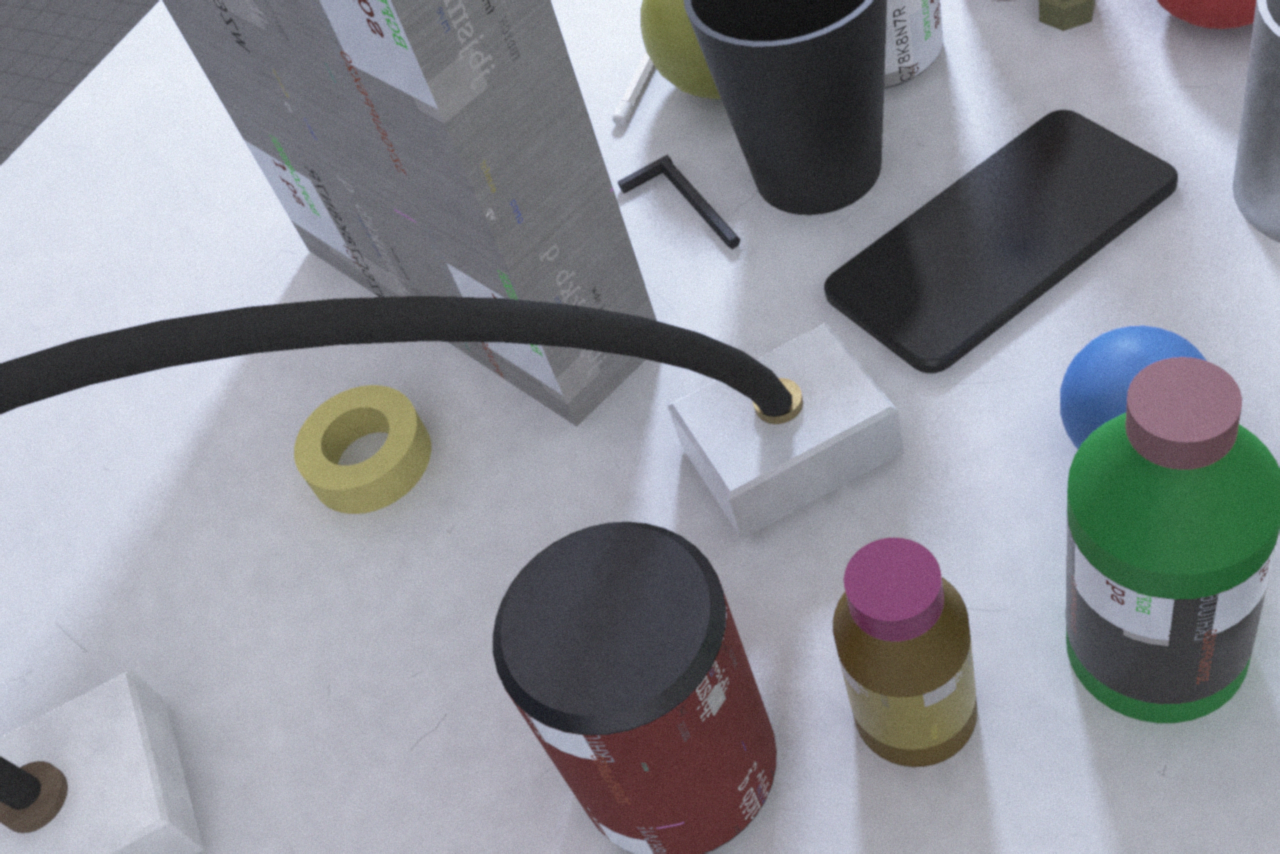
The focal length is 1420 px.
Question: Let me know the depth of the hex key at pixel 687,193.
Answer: Approx. 69.2 cm

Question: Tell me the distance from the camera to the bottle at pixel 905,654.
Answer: Approx. 44.3 cm

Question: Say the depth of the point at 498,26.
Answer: Approx. 48.8 cm

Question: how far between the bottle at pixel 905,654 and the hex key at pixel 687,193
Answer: Approx. 31.5 cm

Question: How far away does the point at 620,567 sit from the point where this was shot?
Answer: Approx. 44.3 cm

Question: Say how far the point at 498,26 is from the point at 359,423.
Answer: Approx. 22.2 cm

